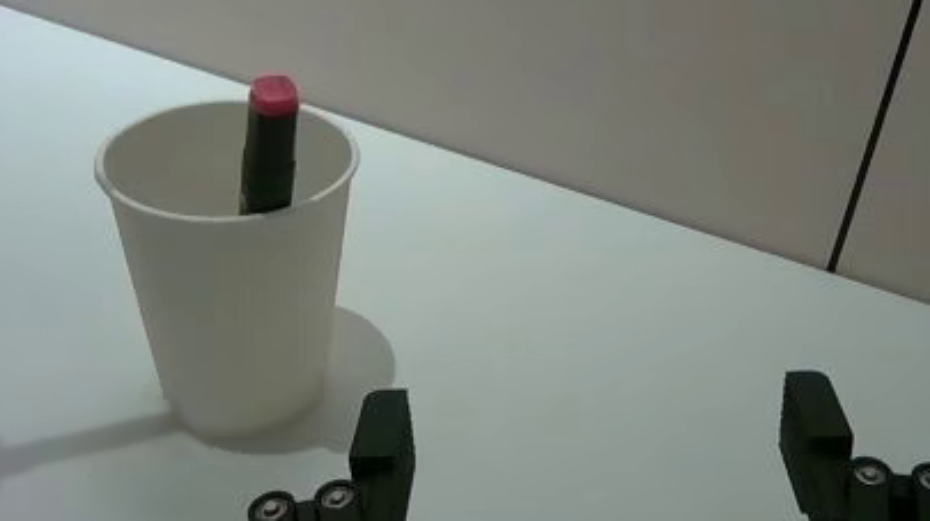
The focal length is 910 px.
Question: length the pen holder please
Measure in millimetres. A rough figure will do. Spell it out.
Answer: one hundred twenty-eight millimetres

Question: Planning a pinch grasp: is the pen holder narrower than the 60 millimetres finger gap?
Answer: no

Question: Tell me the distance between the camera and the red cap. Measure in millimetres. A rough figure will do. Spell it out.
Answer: two hundred seventy millimetres

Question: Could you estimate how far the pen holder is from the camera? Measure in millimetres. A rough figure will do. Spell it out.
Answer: two hundred ninety-eight millimetres

